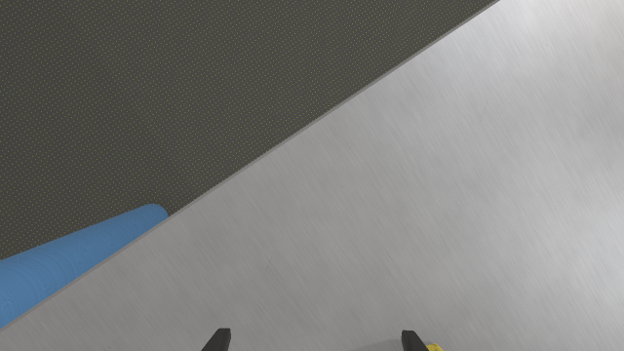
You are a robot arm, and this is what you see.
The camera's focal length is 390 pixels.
The difference in camera distance, the point at (x=213, y=161) minus the point at (x=497, y=126), is 0.846 metres.
Relative to the camera, the point at (x=287, y=128) sits at a depth of 1.152 metres.
The distance from the camera to the point at (x=4, y=154) exceeds that to the point at (x=591, y=20) by 0.764 metres.
The z-distance from the camera to the point at (x=499, y=206) is 0.282 metres.
The camera sees the point at (x=140, y=214) at a depth of 0.923 metres.
A string stretched from the point at (x=497, y=126) to the point at (x=499, y=206) would measure 0.057 metres.
The distance separating the point at (x=591, y=20) and the point at (x=213, y=161) is roughly 0.973 metres.
A string stretched from the point at (x=4, y=154) to the point at (x=140, y=214) would measure 0.464 metres.
